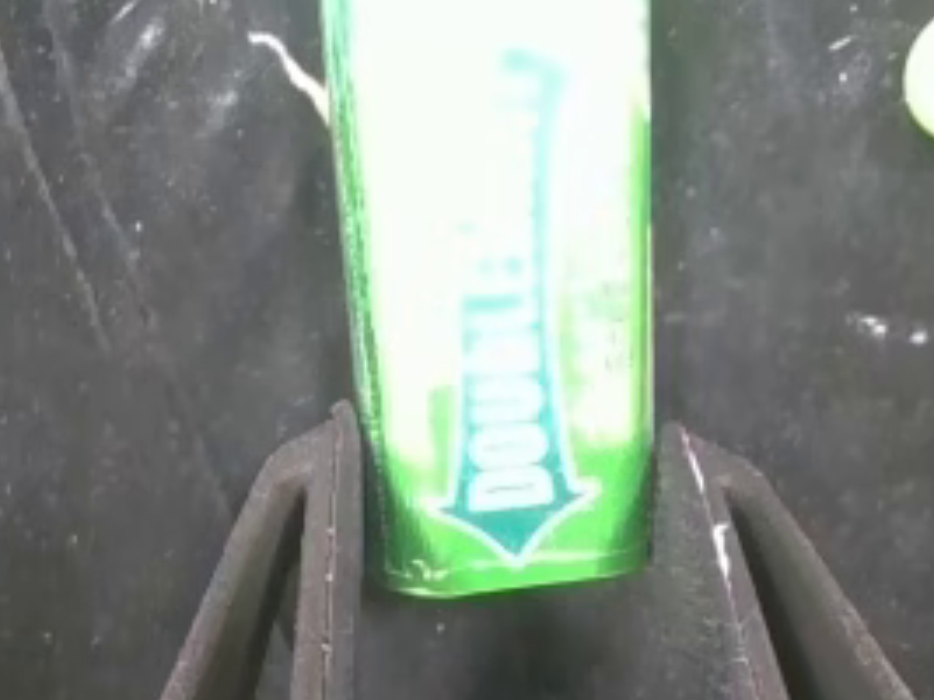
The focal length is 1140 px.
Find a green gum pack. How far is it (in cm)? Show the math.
Pixel: (484, 232)
Edges: (343, 240), (647, 237)
Size in pixels = √((647 − 343)² + (240 − 237)²) = 304 px
True size ≈ 3.0 cm
Distance = focal length × true size / size in pixels = 1140 × 3.0 / 304 = 11.2 cm
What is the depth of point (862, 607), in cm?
14.4
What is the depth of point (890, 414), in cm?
13.6
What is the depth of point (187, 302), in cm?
12.1
